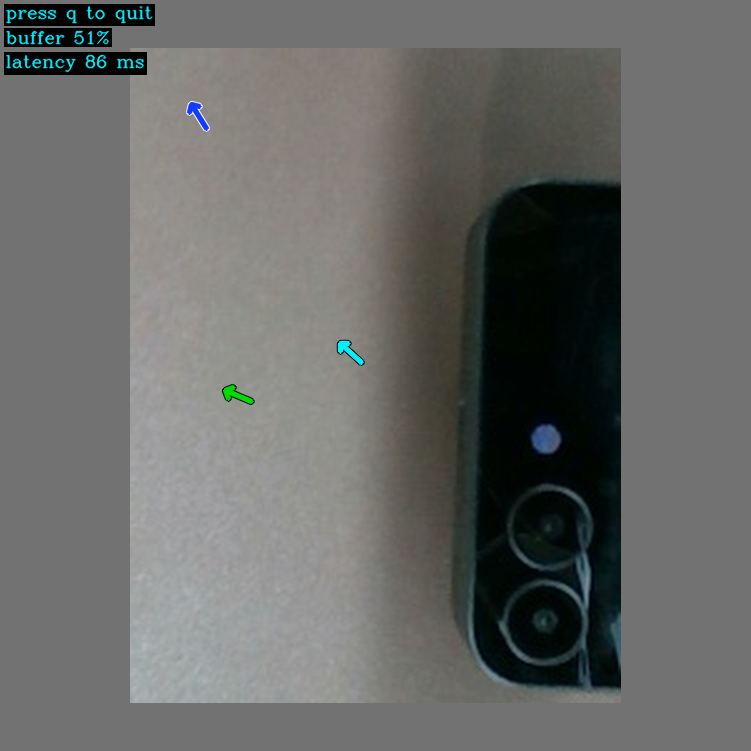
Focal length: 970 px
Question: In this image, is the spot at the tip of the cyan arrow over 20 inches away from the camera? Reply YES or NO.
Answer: NO

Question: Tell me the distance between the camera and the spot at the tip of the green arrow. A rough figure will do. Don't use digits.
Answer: six inches

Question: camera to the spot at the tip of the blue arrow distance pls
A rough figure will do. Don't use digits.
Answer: six inches

